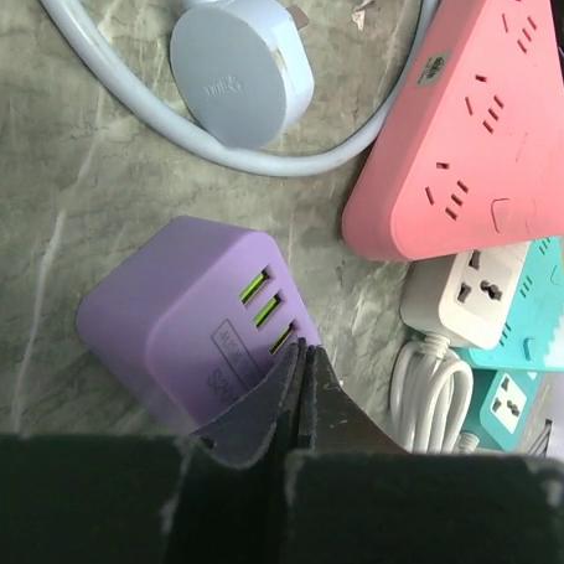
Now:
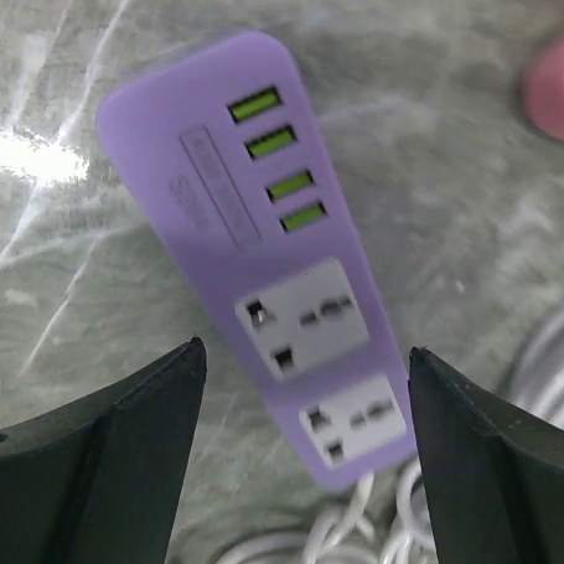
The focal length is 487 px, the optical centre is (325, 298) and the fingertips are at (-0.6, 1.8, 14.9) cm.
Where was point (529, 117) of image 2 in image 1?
[345, 246]
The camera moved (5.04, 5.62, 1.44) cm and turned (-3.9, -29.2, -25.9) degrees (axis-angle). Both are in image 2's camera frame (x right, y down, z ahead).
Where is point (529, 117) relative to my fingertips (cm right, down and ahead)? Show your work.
In image 1: (345, 246)
Lens distortion: small
With the camera's turn undone = (345, 246) rotated by (3.9, 29.2, 25.9) degrees = (652, 280)
Disparity in y = 280 - 117 = 163 px
Pixels from centre = 280 - 298 = -18 px
Depth = (focal length * move down - pixels from centre * move ahead) / disparity = (487 * 5.62 - (-18) * 1.44) / 163 = (2736.94 - (-25.92)) / 163 = 2762.86 / 163 = 17.0 cm
Right of the camera = (x - centre x) * depth / focal length = (529 - 325) * 17.0 / 487 = 7.1 cm
Down from the camera = (y - centre y) * depth / focal length = (117 - 298) * 17.0 / 487 = -6.3 cm
From the fingertips = (right, down, depth) - fingertips = (7.1, -6.3, 17.0) - (-0.6, 1.8, 14.9) = (7.7, -8.1, 2.1) cm
Between the fingers? no
